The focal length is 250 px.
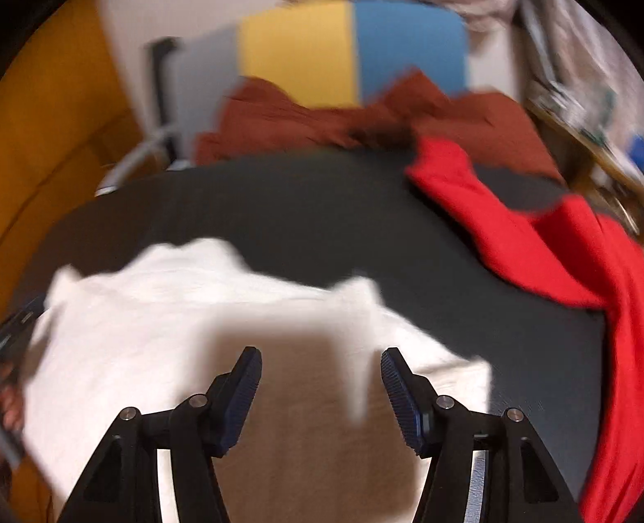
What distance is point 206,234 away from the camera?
269mm

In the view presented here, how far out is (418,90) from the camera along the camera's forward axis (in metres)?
0.27

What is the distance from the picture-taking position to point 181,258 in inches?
8.67

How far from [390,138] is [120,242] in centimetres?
45.0

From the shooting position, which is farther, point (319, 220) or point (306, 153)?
point (306, 153)

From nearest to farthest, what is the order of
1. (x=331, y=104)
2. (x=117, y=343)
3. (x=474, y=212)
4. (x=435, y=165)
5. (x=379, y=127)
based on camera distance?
(x=117, y=343) → (x=474, y=212) → (x=435, y=165) → (x=379, y=127) → (x=331, y=104)

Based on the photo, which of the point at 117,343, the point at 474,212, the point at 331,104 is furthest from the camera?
the point at 331,104

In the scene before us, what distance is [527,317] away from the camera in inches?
6.17

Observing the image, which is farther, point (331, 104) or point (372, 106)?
point (331, 104)

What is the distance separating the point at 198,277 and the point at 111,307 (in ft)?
0.37

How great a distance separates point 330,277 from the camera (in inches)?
8.20

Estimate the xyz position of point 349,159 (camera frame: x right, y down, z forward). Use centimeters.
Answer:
(3.9, -14.3, 33.3)

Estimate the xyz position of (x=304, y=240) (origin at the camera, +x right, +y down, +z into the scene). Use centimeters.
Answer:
(-1.7, -2.0, 23.9)

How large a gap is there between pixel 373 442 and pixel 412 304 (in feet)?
0.35

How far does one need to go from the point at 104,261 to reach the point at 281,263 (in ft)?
0.99

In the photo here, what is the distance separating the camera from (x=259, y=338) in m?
0.16

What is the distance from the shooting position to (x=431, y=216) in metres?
0.24

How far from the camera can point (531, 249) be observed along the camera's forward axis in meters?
0.19

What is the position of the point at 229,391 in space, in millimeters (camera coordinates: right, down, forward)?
(-33, 45, 76)

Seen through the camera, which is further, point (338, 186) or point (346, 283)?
point (338, 186)

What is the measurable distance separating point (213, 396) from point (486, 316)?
0.19 m

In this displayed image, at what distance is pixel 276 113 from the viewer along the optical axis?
0.58m

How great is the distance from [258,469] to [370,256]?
0.18m
